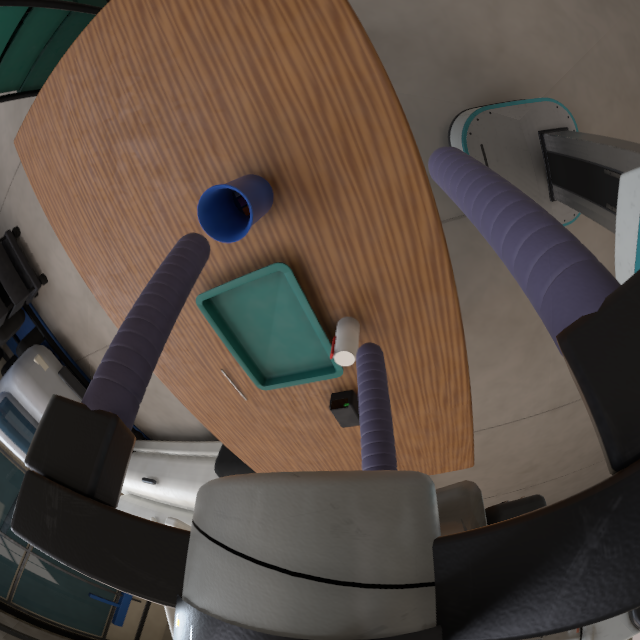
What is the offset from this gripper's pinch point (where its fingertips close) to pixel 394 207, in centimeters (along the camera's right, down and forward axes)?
(11.0, -14.8, 29.4)

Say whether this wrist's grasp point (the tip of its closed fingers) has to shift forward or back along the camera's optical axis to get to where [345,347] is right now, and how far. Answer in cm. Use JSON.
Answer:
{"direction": "forward", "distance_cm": 36.1}

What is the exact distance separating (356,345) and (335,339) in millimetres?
40

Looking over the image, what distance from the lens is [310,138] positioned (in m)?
0.386

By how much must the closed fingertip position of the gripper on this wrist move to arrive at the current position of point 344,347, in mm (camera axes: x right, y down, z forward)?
(34, 75, 361)

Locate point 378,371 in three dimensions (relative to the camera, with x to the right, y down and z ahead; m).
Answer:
(0.032, 0.028, 0.157)

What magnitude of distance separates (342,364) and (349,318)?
9.7 cm

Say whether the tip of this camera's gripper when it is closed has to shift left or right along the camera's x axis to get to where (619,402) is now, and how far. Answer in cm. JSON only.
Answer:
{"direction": "right", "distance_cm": 3.1}

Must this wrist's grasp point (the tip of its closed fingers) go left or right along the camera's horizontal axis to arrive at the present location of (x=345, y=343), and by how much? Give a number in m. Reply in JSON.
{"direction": "right", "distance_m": 0.037}

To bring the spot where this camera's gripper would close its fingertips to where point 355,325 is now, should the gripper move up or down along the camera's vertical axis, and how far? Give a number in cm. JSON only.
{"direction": "down", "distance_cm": 3.9}

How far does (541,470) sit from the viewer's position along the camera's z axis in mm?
2359

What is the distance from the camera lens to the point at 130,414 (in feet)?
0.219

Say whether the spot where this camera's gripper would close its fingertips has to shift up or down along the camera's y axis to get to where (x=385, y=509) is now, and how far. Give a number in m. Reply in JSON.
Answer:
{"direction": "down", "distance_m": 0.055}

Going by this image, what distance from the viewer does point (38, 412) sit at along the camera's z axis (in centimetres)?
170.5

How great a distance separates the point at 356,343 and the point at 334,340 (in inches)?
1.56

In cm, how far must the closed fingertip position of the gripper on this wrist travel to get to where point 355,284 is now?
39.2

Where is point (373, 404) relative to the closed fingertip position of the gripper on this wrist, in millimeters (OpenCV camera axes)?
(20, 71, 5)

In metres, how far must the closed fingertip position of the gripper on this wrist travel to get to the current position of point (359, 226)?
0.350

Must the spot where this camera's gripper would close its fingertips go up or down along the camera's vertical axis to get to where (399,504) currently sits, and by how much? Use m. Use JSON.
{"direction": "down", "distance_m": 0.055}

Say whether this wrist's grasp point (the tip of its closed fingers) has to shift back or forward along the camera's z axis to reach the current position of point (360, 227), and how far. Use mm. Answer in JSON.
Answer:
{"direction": "forward", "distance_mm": 323}
